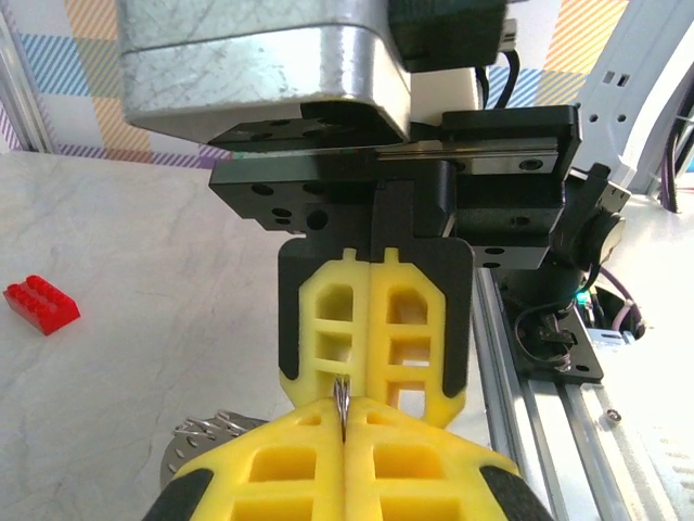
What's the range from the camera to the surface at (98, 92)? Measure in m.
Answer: 0.696 m
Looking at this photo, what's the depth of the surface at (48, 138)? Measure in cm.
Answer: 74.3 cm
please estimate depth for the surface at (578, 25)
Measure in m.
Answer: 0.562 m
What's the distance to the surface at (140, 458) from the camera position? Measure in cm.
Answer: 28.3 cm
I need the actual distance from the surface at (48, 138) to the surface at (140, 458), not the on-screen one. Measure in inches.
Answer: 27.3 in
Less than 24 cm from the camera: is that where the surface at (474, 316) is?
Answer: no
